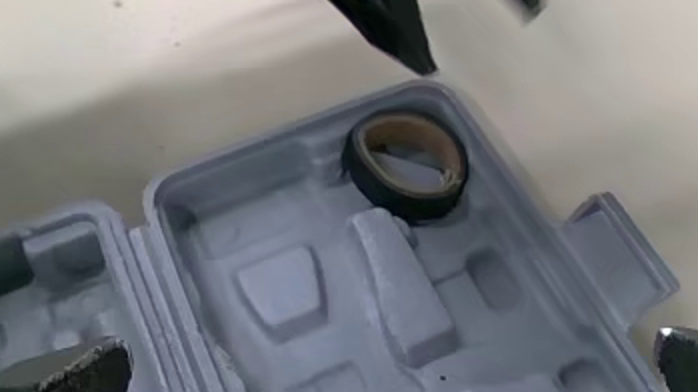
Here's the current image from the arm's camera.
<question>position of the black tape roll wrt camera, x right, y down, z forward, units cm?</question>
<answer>(2.2, -6.0, 29.1)</answer>
